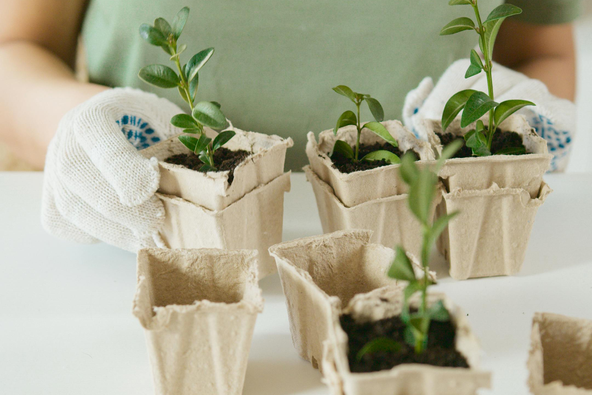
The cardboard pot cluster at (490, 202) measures 64 millimetres across.
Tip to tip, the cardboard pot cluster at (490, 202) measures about 110 millimetres.
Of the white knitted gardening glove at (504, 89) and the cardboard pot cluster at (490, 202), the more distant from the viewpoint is the white knitted gardening glove.
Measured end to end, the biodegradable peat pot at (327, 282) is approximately 79 millimetres.
